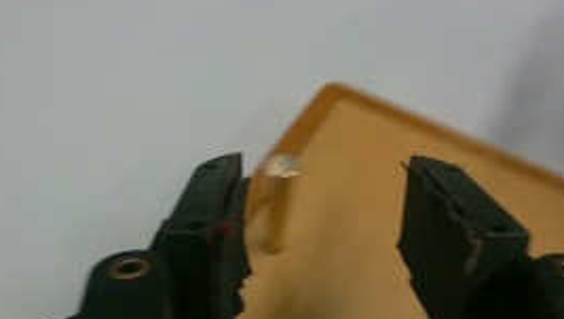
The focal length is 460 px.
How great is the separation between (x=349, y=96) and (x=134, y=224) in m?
0.115

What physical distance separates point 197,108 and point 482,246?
0.164 meters

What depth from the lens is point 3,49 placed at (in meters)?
0.232

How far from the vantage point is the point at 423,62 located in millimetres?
252

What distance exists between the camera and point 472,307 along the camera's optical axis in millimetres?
75

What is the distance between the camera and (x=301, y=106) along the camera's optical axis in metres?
0.222

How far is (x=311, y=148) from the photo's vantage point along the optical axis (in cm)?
20.0

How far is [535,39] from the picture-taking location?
10.81 inches

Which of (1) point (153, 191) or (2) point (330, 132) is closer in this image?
(1) point (153, 191)

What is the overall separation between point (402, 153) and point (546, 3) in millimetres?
185

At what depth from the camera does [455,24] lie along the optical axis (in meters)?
0.278

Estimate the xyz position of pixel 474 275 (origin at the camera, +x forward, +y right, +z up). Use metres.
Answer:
(0.073, 0.031, -0.019)

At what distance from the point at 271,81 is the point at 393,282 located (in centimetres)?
11.7

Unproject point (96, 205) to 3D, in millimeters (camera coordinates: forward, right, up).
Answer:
(177, -72, -18)

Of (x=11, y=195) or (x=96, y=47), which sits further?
(x=96, y=47)

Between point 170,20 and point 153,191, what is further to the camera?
point 170,20

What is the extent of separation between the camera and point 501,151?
0.677ft
